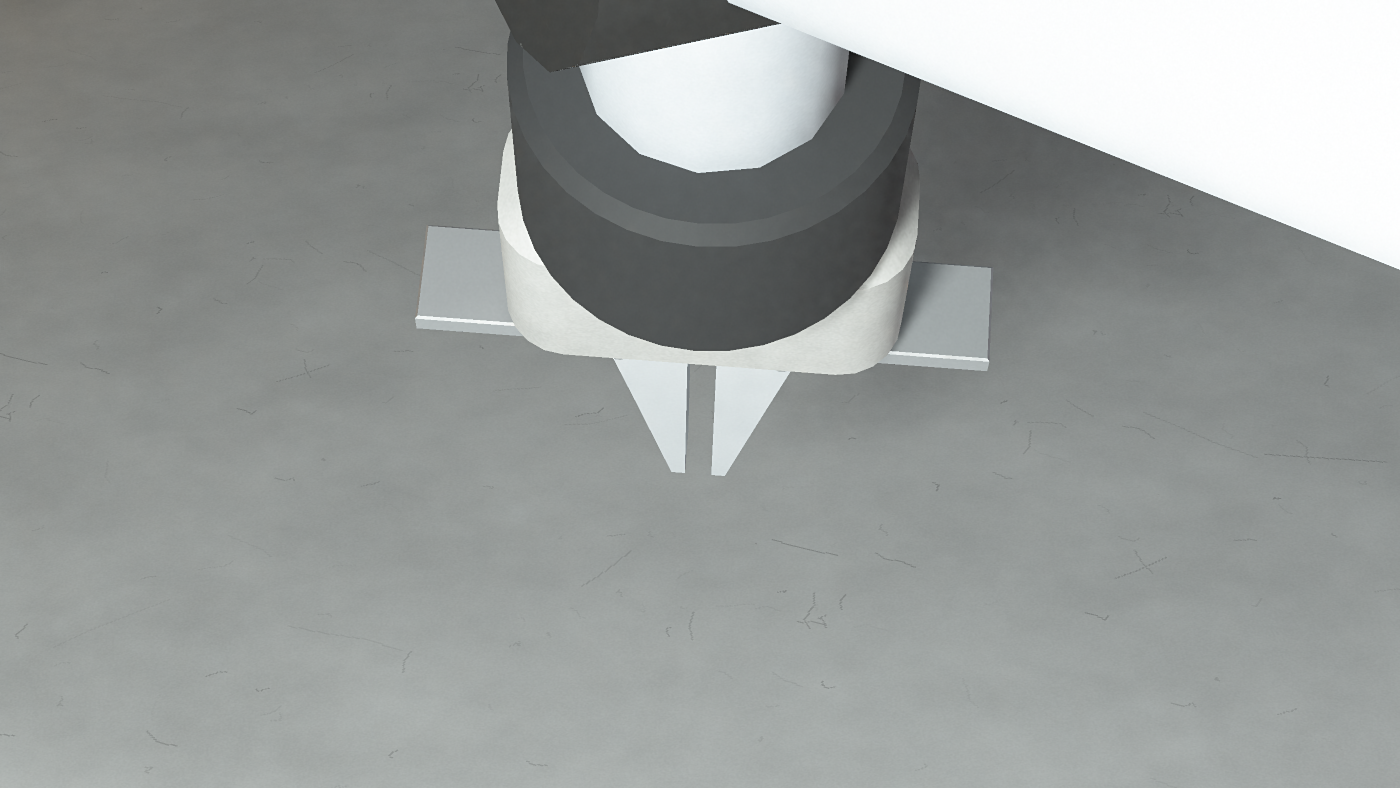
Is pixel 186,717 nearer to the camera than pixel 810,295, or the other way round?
Pixel 810,295.
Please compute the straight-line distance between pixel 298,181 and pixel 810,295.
665 mm.
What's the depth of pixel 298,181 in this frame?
1193 mm.
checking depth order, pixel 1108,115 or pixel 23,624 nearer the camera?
Pixel 1108,115.
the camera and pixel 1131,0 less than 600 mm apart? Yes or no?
Yes.
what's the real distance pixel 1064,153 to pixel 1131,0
838 mm.
